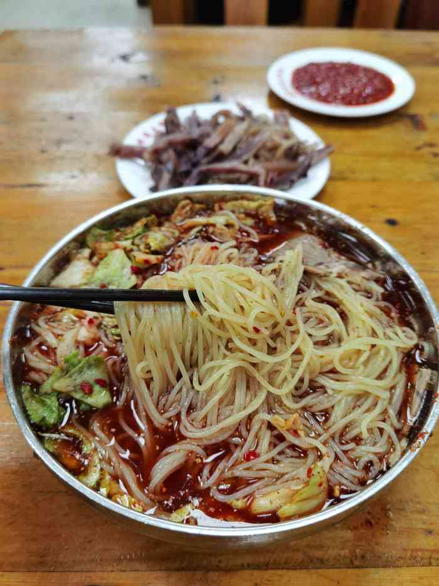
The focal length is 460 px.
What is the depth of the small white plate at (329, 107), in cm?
54.1
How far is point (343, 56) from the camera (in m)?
0.53
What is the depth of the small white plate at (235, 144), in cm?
43.9
